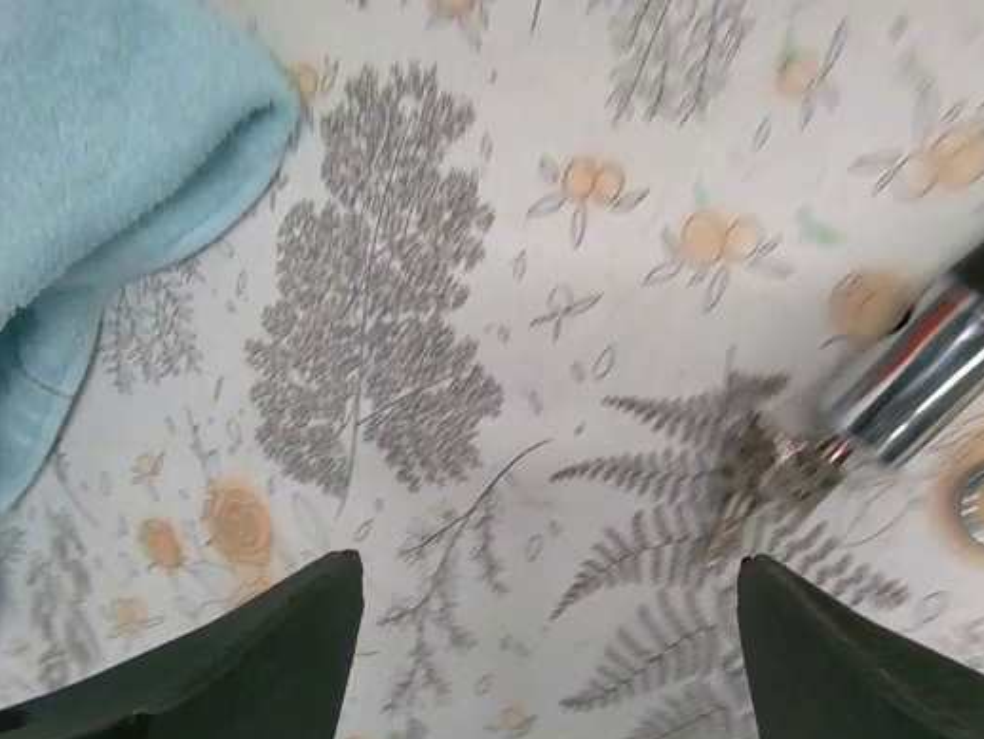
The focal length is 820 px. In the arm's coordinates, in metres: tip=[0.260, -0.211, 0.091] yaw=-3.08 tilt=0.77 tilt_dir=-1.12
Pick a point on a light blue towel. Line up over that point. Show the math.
Light blue towel: at (12, 151)
Spot straight below the gripper: (657, 484)
Offset right in the picture ~ -0.180 m
Offset up in the picture ~ 0.091 m
Picture right, in the arm's axes = (cos(yaw), sin(yaw)) = (cos(-3.08), sin(-3.08)) = (-0.998, -0.062)
Picture up, in the arm's axes = (-sin(yaw), cos(yaw)) = (0.062, -0.998)
Move = offset right * picture right + offset up * picture up = -0.180 * (-0.998, -0.062) + 0.091 * (0.062, -0.998) = (0.185, -0.080) m
Target = tip + move = (0.260, -0.211) + (0.185, -0.080) = (0.445, -0.291) m
Distance to move = sqrt(0.185**2 + (-0.080)**2) = 0.202 m
Lined up to begin with (within 0.02 m)? 0.202 >= 0.02, so no
